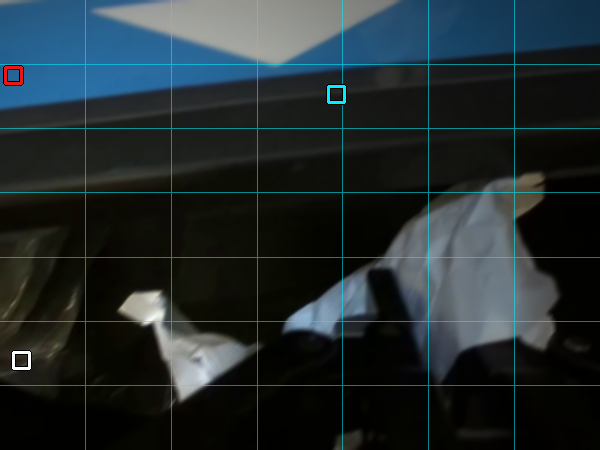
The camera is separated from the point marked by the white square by 12 inches.
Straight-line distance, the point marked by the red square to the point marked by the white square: 8 inches.
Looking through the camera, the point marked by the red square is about 6 inches away.
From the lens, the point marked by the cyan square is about 5 inches away.
